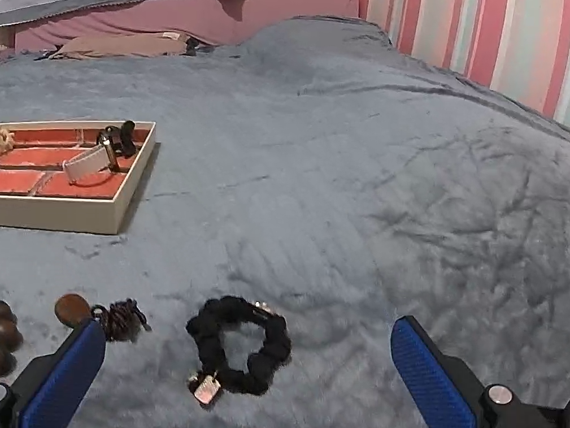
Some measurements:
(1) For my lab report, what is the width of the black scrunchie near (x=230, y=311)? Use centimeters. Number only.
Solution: 6.2
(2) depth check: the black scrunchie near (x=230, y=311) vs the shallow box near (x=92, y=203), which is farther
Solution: shallow box
